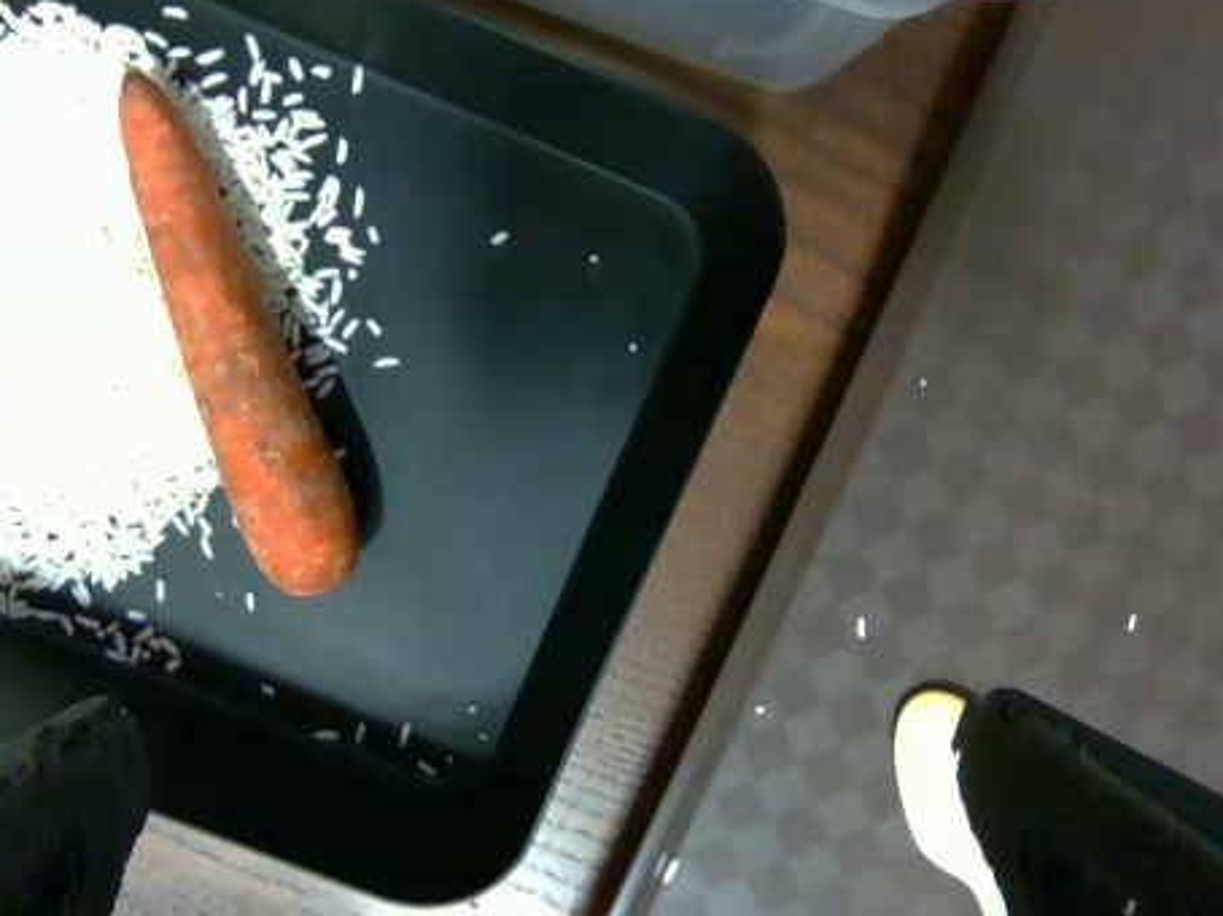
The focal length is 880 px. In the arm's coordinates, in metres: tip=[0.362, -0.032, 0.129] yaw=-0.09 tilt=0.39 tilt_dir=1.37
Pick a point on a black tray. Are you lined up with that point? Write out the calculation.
Black tray: pixel (523, 440)
Where the gripper would land: (516, 528)
Offset right in the image: about 0.002 m
Offset up in the image: about 0.023 m
Image right, in the arm's axes = (cos(yaw), sin(yaw)) = (cos(-0.09), sin(-0.09)) = (0.996, -0.090)
Image up, in the arm's axes = (-sin(yaw), cos(yaw)) = (0.090, 0.996)
Move = offset right * image right + offset up * image up = 0.002 * (0.996, -0.090) + 0.023 * (0.090, 0.996) = (0.004, 0.023) m
Goal = tip + move = (0.362, -0.032) + (0.004, 0.023) = (0.366, -0.009) m
Distance to move = sqrt(0.004^2 + 0.023^2) = 0.023 m
Lined up (within 0.02 m)? 0.023 >= 0.02, so no
